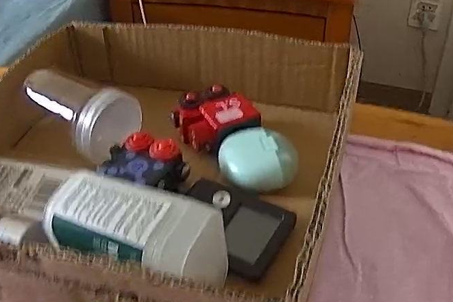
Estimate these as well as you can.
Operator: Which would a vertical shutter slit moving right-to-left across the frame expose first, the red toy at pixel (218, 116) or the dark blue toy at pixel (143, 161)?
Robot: the red toy
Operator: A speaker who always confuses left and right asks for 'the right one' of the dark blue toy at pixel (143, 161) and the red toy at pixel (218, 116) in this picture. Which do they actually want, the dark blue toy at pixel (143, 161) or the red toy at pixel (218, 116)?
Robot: the dark blue toy
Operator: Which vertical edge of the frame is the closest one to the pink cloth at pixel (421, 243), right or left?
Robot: right
